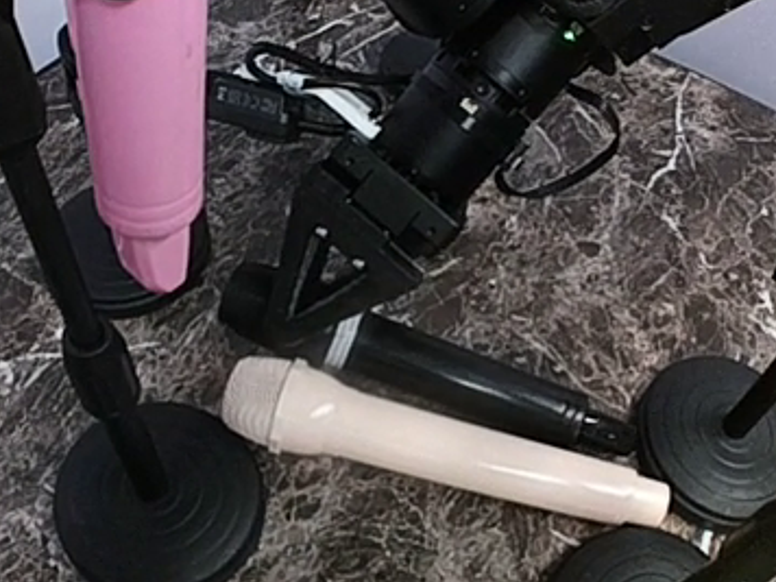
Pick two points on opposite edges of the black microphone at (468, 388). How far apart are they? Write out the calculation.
Physical size ≈ 23.6 cm
Edge pixels: (224, 291), (629, 453)
Size in the image = √((629 − 224)² + (453 − 291)²) = 436 px
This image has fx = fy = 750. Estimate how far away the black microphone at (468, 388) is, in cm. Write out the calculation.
Distance from the camera = focal length × physical size ÷ size in the image = 750 × 23.6 ÷ 436 = 40.6 cm
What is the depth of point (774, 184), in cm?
54.3
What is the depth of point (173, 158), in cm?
18.8
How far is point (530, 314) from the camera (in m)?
0.450
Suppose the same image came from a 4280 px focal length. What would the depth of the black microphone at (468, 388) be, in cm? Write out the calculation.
Distance from the camera = focal length × physical size ÷ size in the image = 4280 × 23.6 ÷ 436 = 231.7 cm
